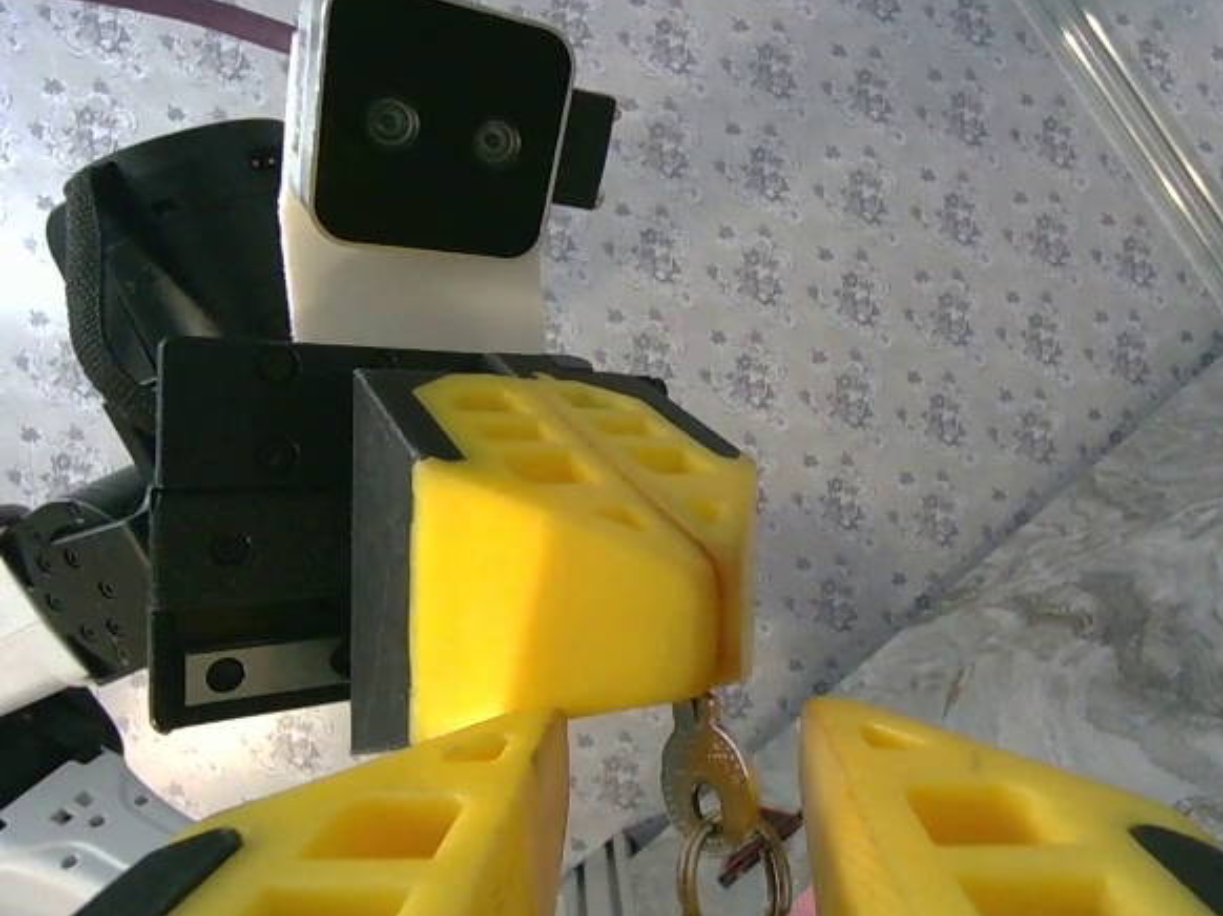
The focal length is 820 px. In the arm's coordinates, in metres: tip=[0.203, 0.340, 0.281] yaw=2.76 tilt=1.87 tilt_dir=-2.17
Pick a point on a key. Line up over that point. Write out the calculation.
Key: at (702, 757)
Spot straight below the gripper: (684, 742)
Gap right in the image ≈ 0.002 m
Gap up in the image ≈ -0.001 m
Image right, in the arm's axes = (cos(yaw), sin(yaw)) = (cos(2.76), sin(2.76)) = (-0.928, 0.372)
Image up, in the arm's axes = (-sin(yaw), cos(yaw)) = (-0.372, -0.928)
Move = gap right · image right + gap up · image up = 0.002 · (-0.928, 0.372) + (-0.001) · (-0.372, -0.928) = (-0.001, 0.002) m
Target = tip + move = (0.203, 0.340) + (-0.001, 0.002) = (0.202, 0.342) m
Distance to move = √((-0.001)² + 0.002²) = 0.002 m
Lined up to begin with (within 0.02 m)? 0.002 < 0.02, so yes
